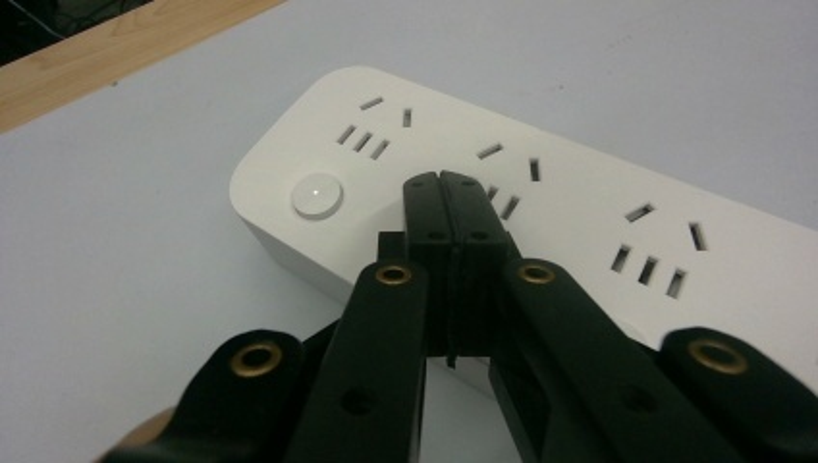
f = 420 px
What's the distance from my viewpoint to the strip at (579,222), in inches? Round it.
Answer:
4 inches.
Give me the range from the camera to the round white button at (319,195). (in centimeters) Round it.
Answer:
12 centimeters.
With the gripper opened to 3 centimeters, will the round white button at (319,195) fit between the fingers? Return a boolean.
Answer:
True
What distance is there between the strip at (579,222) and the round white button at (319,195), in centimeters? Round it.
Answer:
7 centimeters.
